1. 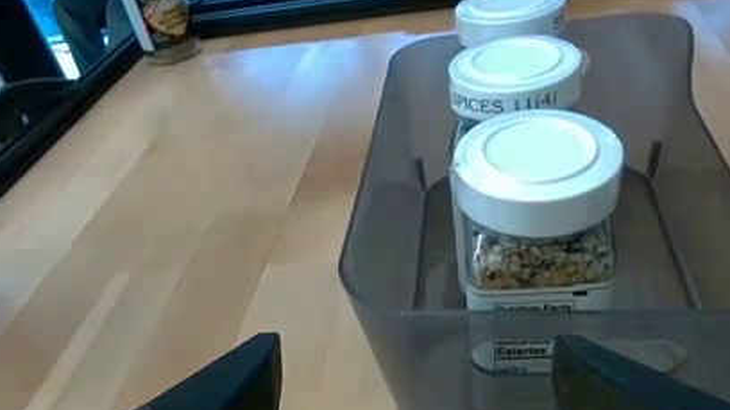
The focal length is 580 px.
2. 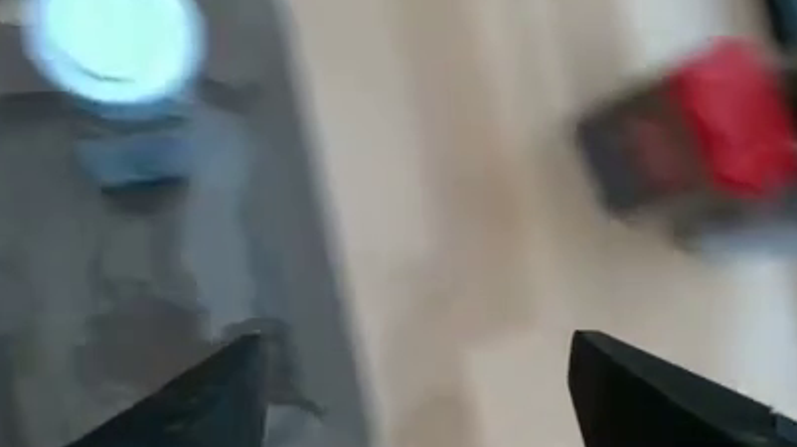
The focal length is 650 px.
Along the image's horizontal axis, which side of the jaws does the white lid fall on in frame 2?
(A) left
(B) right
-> A
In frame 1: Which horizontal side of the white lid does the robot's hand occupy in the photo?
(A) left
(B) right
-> A
